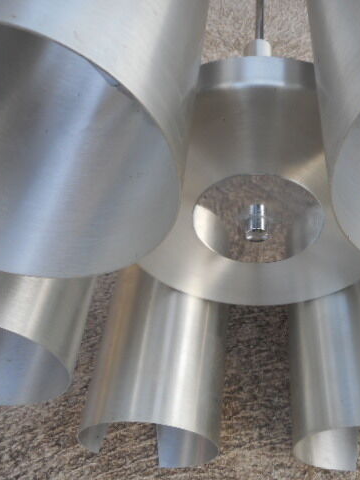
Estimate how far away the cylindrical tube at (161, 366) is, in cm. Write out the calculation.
Edge pixels: (160, 282), (160, 466)
True span: about 15.6 cm
Span in pixels = 466 - 282 = 184 px
Focal length: about 460 px
Distance = focal length * true span / span in pixels = 460 * 15.6 / 184 = 39.0 cm
